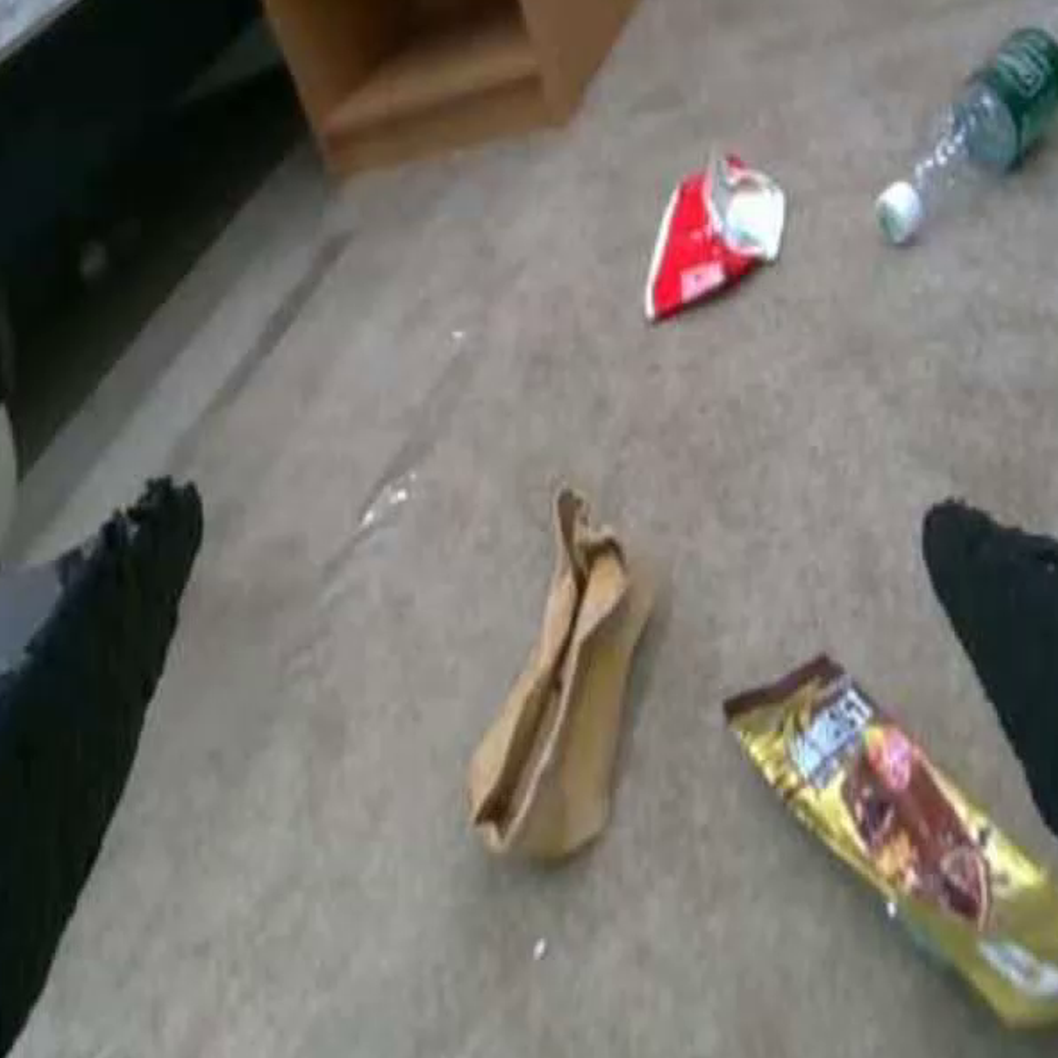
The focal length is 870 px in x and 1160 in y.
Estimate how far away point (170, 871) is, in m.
0.601
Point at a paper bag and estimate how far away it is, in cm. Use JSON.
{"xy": [562, 703], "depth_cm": 46.9}
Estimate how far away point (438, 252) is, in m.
1.016
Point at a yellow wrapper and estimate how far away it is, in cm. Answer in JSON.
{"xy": [923, 828], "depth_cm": 39.7}
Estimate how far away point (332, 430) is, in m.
0.870
